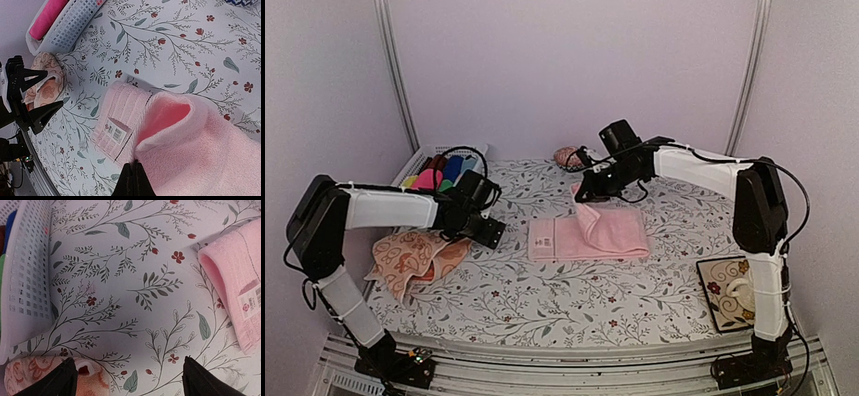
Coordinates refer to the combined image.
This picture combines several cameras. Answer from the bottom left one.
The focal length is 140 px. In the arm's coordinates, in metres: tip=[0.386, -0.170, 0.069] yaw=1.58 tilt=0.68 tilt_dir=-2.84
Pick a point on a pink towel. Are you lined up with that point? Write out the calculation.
Pink towel: pixel (240, 281)
Where the gripper would land if lowered vertically: (142, 350)
Gap right in the picture: about 0.122 m
Gap up in the picture: about 0.072 m
Picture right, in the arm's axes = (cos(yaw), sin(yaw)) = (cos(1.58), sin(1.58)) = (-0.009, 1.000)
Picture up, in the arm's axes = (-sin(yaw), cos(yaw)) = (-1.000, -0.009)
Move = gap right * picture right + gap up * picture up = 0.122 * (-0.009, 1.000) + 0.072 * (-1.000, -0.009) = (-0.073, 0.121) m
New position = tip + move = (0.386, -0.170) + (-0.073, 0.121) = (0.313, -0.049) m
Length of the move = sqrt((-0.073)^2 + 0.121^2) = 0.141 m
Lined up (within 0.02 m)? 0.141 >= 0.02, so no
